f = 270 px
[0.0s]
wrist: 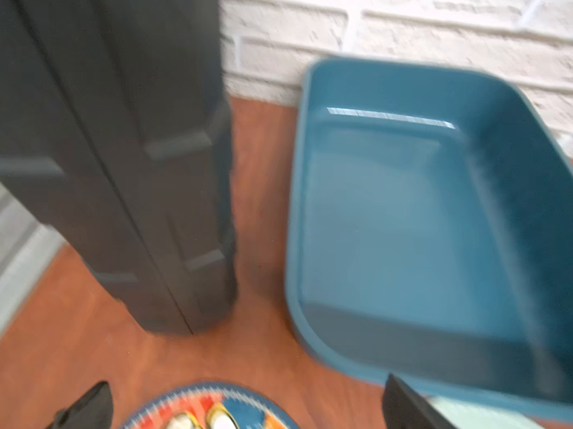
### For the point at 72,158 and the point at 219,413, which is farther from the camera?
point at 219,413

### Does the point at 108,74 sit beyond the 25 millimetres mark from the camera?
Yep.

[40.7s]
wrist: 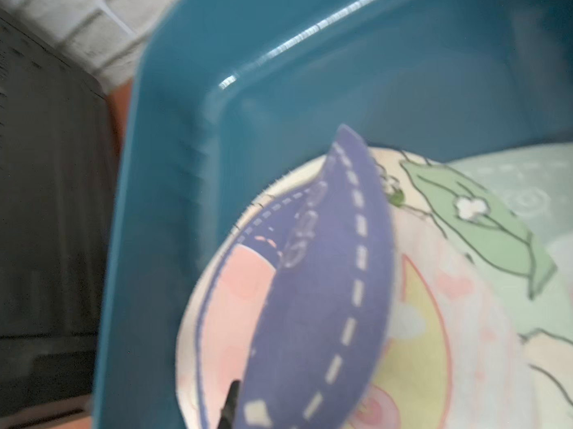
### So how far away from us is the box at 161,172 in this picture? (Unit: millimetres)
190

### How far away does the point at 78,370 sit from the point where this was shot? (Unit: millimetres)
139

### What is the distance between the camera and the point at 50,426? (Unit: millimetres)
139

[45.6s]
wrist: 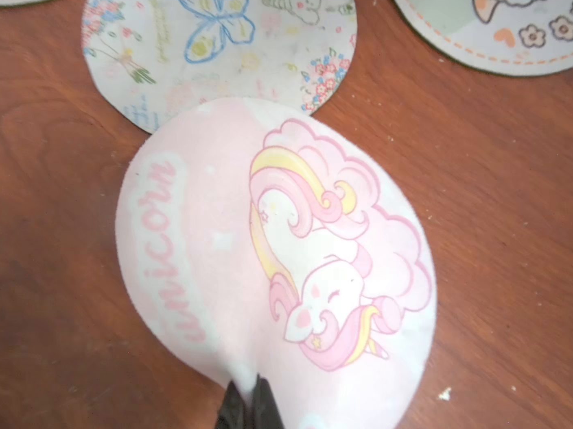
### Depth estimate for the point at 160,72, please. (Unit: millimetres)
173

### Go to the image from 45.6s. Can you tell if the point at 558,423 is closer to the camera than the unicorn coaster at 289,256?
Nope.

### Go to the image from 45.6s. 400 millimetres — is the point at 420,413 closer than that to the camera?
Yep.

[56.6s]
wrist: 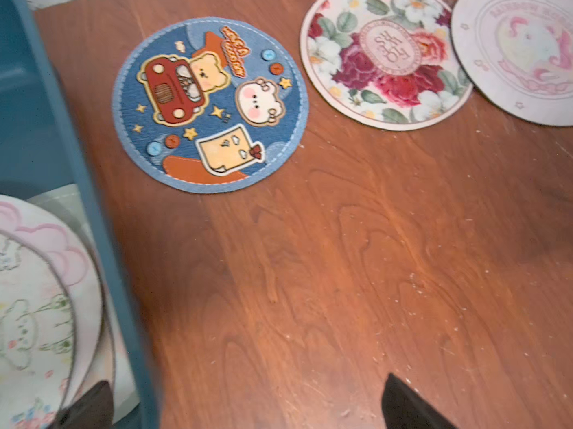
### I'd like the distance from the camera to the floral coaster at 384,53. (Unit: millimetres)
307

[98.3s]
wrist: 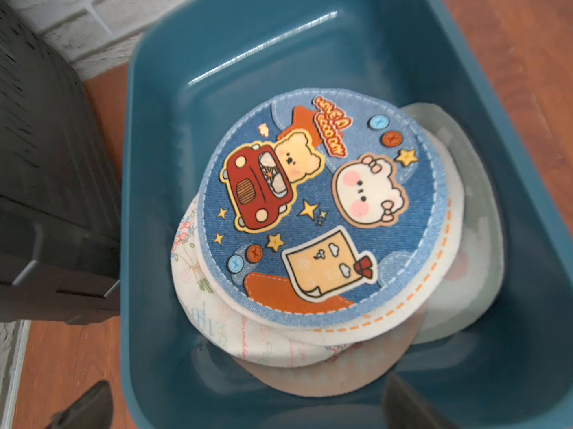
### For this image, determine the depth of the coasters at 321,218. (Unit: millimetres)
202

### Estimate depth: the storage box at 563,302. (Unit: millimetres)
139

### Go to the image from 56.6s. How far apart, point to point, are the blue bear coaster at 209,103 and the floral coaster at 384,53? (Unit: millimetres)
188

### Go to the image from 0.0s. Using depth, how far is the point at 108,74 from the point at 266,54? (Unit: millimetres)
389

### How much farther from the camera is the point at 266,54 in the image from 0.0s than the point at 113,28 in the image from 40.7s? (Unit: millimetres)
95

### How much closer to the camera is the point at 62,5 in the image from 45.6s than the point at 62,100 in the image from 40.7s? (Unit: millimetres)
80

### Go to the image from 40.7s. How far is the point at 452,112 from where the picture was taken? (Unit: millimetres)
168

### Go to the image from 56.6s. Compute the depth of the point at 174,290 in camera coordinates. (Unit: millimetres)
207

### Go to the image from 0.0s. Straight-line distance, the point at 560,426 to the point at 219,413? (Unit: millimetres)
259

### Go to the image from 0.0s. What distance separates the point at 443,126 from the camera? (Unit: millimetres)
417

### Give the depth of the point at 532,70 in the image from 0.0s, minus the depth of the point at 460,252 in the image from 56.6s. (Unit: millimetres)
122

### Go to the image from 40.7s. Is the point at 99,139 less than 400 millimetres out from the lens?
Yep.

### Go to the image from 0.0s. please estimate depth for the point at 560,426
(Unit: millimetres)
228

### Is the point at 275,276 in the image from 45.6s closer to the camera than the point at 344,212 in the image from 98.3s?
Yep.

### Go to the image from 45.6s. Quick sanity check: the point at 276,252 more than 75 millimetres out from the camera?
Yep.

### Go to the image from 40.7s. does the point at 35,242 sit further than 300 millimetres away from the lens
Nope.

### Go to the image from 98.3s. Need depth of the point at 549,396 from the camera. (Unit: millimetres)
130

